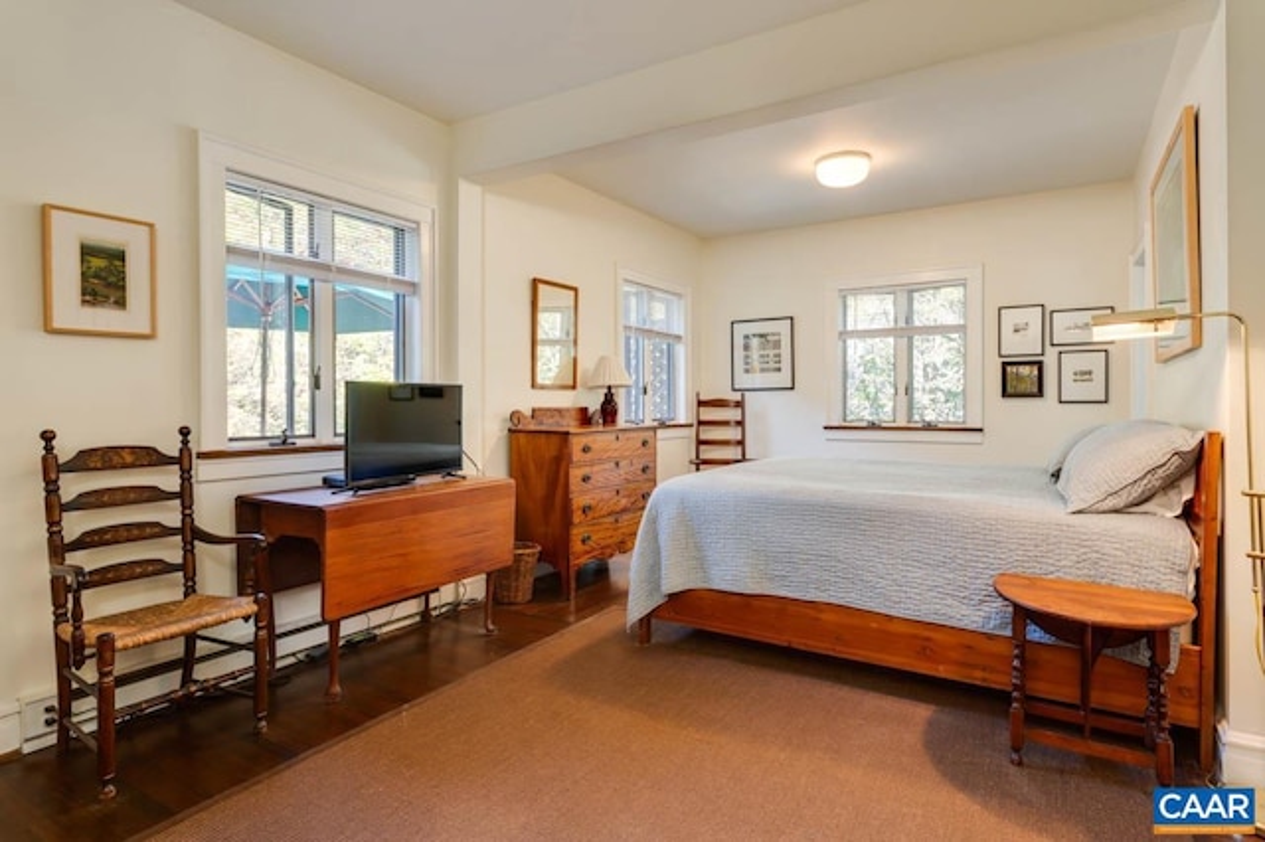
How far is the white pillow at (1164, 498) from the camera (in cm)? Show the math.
Endpoints: (1125, 512), (1195, 471)
Actual span ~ 26.5 cm
Span in pixels = sqrt((1195 - 1125)**2 + (512 - 471)**2) = 81 px
Focal length ~ 670 px
Distance from the camera = focal length * actual span / span in pixels = 670 * 26.5 / 81 = 219.2 cm
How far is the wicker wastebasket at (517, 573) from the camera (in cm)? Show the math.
Endpoints: (522, 541), (510, 604)
Actual span ~ 35.8 cm
Span in pixels = sqrt((522 - 510)**2 + (604 - 541)**2) = 64 px
Distance from the camera = focal length * actual span / span in pixels = 670 * 35.8 / 64 = 374.8 cm
